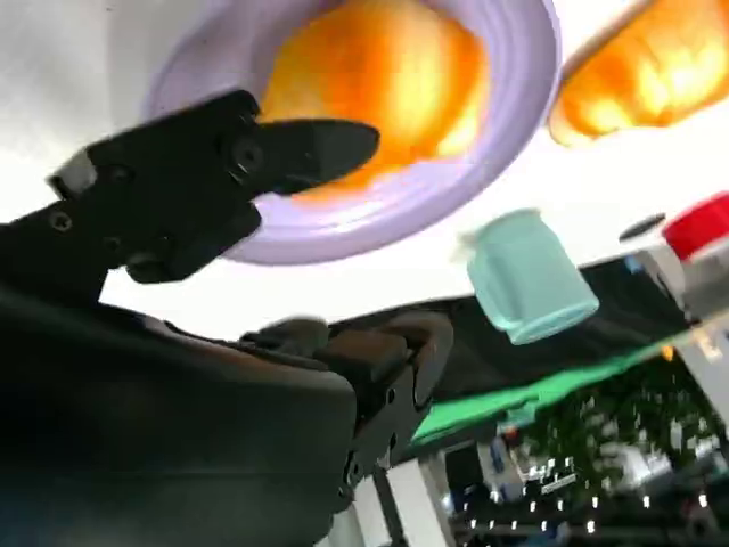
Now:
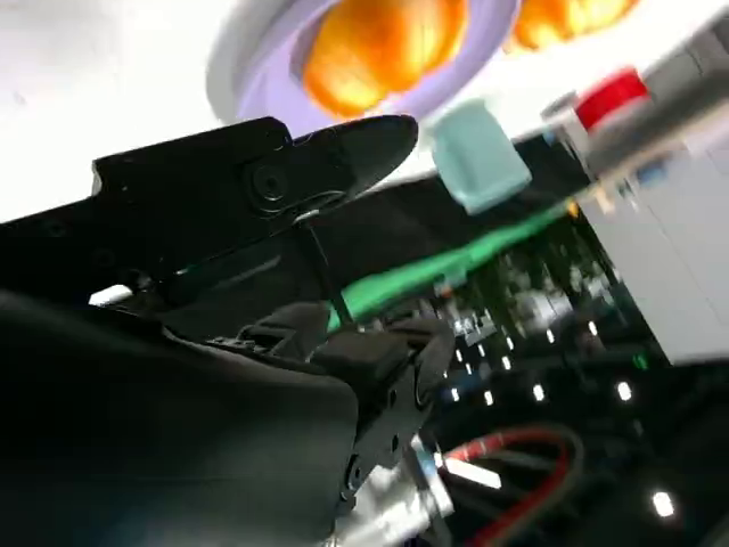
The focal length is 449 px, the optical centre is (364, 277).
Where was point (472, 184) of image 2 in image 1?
[518, 309]
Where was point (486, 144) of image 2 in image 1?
[540, 261]
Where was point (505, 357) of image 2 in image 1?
[589, 517]
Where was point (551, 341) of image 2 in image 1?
[647, 506]
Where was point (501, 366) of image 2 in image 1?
[584, 528]
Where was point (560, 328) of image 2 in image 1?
[659, 493]
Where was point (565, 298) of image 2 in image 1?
[664, 458]
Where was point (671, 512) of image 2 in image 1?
out of view
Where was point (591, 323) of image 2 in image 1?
[702, 494]
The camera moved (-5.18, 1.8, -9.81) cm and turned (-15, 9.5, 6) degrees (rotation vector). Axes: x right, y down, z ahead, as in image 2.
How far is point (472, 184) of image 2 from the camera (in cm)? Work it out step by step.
Same point in image 1: (518, 309)
Lens distortion: small
Corrected for the turn = (518, 309) rotated by (15, -9.5, -6) degrees = (437, 179)
Disparity in x = 437 − 472 = -35 px
Pixels from centre = 437 − 364 = 73 px
Depth = (focal length × move right − pixels from centre × move ahead) ÷ disparity = (449 × (-5.18) − 73 × (-9.81)) ÷ (-35) = (-2325.82 − (-716.13)) ÷ (-35) = -1609.69 ÷ (-35) = 46.0 cm
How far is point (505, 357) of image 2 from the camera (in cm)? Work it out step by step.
Same point in image 1: (589, 517)
Lens distortion: small
Corrected for the turn = (589, 517) rotated by (15, -9.5, -6) degrees = (502, 355)
Disparity in x = 502 − 505 = -3 px, too small to triangulate
Depth by eye ≈ 459.8 cm
